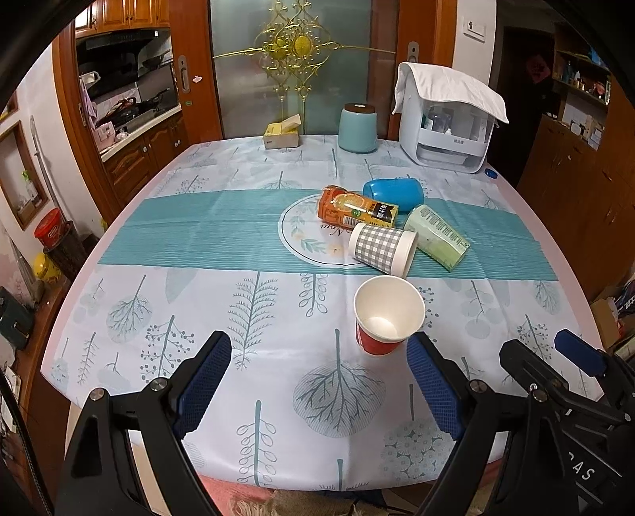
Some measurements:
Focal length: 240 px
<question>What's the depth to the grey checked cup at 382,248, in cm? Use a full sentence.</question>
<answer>The grey checked cup at 382,248 sits 30.7 cm from the camera.</answer>
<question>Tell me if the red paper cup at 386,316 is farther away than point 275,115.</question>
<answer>No</answer>
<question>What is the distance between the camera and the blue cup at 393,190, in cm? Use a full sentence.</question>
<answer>Measured from the camera, the blue cup at 393,190 is 40.1 cm away.</answer>
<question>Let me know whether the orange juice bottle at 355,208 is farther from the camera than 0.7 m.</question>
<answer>No</answer>
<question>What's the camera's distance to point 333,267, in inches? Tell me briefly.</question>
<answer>Point 333,267 is at a depth of 13.9 in.</answer>
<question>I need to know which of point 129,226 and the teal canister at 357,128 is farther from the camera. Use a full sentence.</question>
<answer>When point 129,226 and the teal canister at 357,128 are compared by camera distance, the farther is the teal canister at 357,128.</answer>
